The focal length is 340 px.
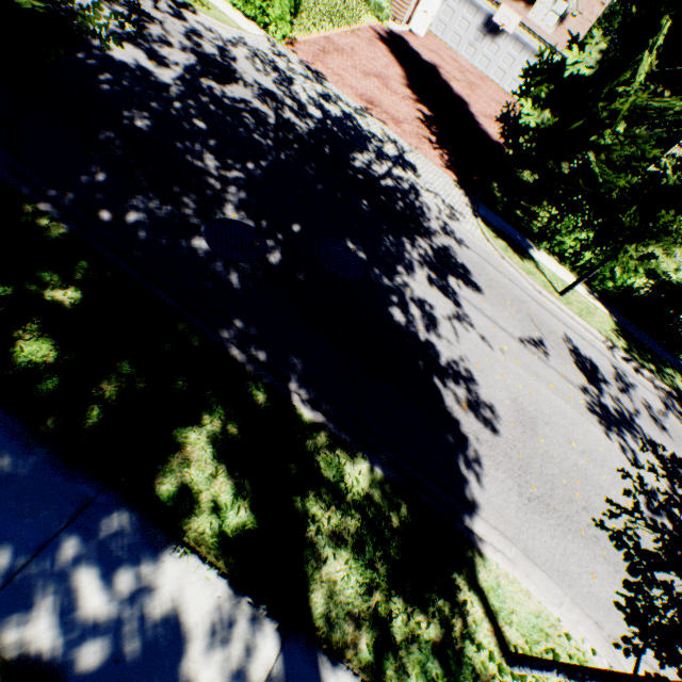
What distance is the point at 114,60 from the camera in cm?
761

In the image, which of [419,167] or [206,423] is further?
[419,167]

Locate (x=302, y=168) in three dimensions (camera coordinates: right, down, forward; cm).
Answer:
(-98, -436, 863)

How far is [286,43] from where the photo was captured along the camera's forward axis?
13.7m

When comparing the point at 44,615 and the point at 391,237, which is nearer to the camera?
the point at 44,615

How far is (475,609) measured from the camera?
166 inches

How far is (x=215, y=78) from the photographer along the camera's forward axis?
30.5ft

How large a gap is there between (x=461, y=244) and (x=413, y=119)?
26.9 feet

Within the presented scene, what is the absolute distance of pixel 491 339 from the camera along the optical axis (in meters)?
8.12

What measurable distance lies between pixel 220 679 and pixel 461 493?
3760 mm

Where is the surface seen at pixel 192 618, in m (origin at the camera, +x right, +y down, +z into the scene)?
(-1.33, 2.48, 3.04)

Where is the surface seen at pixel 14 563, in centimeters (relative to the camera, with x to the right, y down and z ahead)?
(-264, 180, 276)

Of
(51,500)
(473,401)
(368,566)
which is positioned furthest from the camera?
(473,401)

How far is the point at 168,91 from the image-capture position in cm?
790

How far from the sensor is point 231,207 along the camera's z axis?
21.6 feet

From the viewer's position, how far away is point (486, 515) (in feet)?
17.2

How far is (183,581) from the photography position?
3158mm

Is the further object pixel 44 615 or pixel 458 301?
pixel 458 301

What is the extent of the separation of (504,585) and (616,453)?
5220mm

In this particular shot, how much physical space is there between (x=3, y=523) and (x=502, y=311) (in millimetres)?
9814

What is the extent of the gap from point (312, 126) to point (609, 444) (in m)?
11.6

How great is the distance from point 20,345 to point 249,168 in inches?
227

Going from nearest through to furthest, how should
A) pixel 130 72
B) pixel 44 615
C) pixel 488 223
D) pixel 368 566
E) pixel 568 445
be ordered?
pixel 44 615, pixel 368 566, pixel 568 445, pixel 130 72, pixel 488 223
